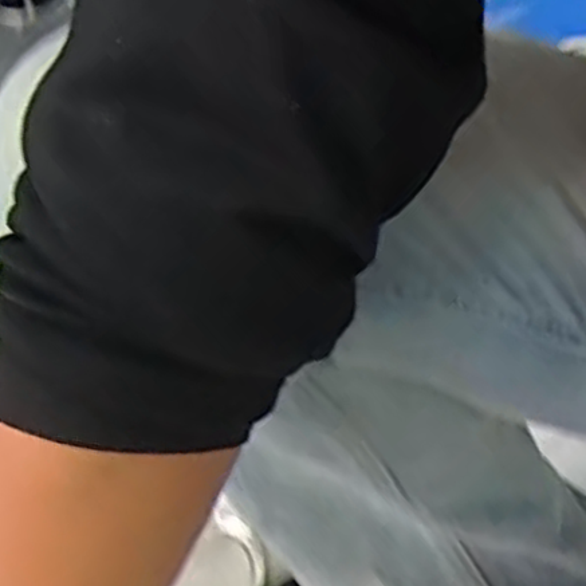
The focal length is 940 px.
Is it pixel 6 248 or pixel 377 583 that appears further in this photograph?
pixel 377 583

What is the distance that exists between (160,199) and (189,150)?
0.016 meters

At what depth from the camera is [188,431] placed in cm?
31.9

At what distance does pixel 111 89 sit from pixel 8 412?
0.114 metres

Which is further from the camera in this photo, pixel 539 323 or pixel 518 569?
pixel 518 569

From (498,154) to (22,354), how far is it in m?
0.201

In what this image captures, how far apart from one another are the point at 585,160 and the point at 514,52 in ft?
0.183

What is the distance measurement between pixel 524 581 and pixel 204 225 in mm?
389

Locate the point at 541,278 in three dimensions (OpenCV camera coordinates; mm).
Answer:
(106, -6, 397)

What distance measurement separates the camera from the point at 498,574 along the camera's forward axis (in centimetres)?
55.1

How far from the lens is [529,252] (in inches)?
15.53

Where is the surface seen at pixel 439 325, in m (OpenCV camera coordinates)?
(0.063, 0.014, 0.401)

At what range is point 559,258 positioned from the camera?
39.7 cm

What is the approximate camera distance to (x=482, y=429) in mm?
520

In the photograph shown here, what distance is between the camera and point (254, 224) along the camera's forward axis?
27.0 cm

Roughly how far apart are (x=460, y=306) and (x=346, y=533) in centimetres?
19.0

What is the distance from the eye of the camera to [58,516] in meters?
0.313

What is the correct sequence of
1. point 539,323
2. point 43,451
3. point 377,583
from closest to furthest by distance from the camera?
point 43,451, point 539,323, point 377,583

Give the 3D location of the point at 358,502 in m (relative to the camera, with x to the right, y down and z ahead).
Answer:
(0.037, 0.117, 0.518)

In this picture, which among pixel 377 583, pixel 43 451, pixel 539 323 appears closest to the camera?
pixel 43 451

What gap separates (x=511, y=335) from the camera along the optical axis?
40.4 cm

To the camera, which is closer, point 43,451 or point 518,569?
point 43,451

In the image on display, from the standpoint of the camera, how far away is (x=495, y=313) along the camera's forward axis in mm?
399
